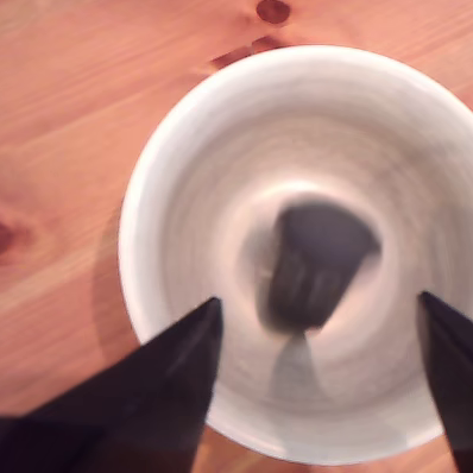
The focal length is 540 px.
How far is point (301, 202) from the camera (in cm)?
21.3
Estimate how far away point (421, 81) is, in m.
0.18
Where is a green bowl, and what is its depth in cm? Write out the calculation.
Location: (168, 182)
Endpoints: (211, 427), (438, 84)
Span in the image = √((438 − 211)² + (427 − 84)²) = 411 px
Physical span ≈ 12.3 cm
Depth = focal length × physical span / span in the image = 540 × 12.3 / 411 = 16.2 cm
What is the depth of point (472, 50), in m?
0.26
